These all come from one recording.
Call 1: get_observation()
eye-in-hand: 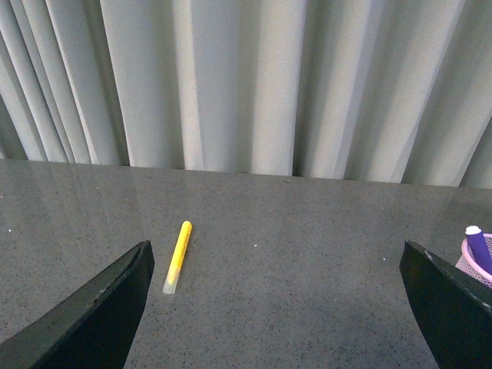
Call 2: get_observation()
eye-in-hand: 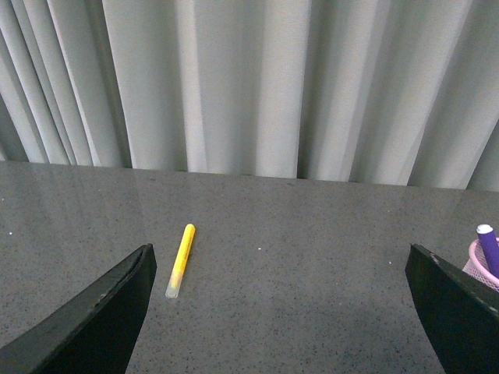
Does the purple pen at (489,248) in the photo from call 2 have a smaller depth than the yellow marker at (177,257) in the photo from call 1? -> yes
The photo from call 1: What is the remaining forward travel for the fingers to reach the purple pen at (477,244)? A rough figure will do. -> roughly 19 centimeters
